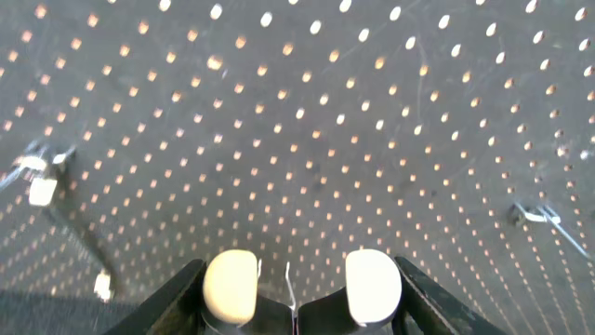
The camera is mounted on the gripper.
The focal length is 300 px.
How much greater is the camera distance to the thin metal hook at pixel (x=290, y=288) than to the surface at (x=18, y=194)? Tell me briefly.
8.2 cm, approximately.
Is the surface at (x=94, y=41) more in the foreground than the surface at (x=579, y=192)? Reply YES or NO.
YES
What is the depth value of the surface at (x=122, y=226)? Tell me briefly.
Roughly 26.8 cm from the viewpoint.
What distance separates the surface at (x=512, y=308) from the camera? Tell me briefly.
Roughly 33.4 cm.
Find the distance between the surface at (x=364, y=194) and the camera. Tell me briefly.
23.2 cm, roughly.
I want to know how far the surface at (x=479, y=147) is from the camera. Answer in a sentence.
It's roughly 20.1 cm from the lens.
